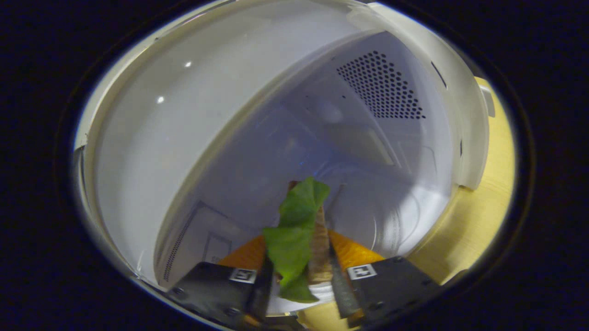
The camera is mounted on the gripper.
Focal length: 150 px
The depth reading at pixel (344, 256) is 7.9 centimeters.
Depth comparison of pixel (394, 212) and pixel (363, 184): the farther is pixel (363, 184).
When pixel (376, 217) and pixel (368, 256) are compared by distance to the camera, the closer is pixel (368, 256).
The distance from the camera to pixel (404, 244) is 10.3 centimeters.
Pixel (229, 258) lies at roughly 7.5 centimeters from the camera.
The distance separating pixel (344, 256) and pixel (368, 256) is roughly 1.7 centimeters.
